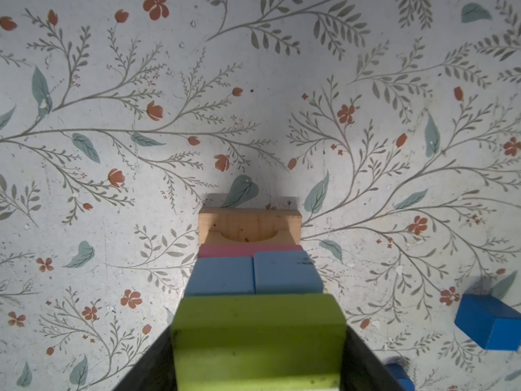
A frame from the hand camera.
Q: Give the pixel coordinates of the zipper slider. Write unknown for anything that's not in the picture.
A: unknown
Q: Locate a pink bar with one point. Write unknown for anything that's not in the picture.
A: (249, 249)
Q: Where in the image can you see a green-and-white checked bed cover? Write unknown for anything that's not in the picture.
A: unknown
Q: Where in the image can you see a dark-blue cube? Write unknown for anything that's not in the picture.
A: (490, 327)
